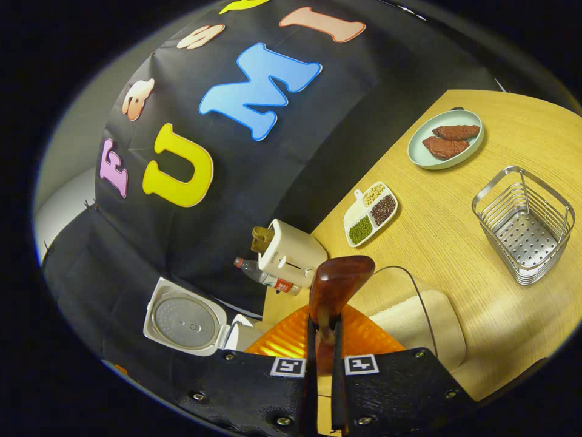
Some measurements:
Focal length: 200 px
Where along the depth axis is point (461,275), counting from the camera in centimetres? Number only.

16.8

what is distance of point (335,145) to the camera
Use centimetres. Number only.

53.7

How much farther away does point (276,181) sit than point (364,116) in centimetres? Number only.

16.3

How far does point (461,275) sit from point (335,145) in centimetres? Number only.

50.6

Please compute the straight-line distance between point (201,119) and point (372,173). Use centimetres. Number only.

60.8

